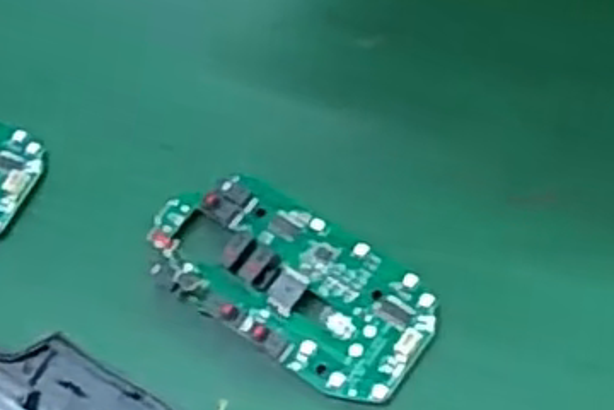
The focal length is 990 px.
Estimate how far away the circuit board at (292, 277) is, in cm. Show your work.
Opposite edges: (163, 206), (415, 367)
True size ≈ 9.4 cm
Apparent size = √((415 − 163)² + (367 − 206)²) = 299 px
Depth = focal length × true size / apparent size = 990 × 9.4 / 299 = 31.1 cm
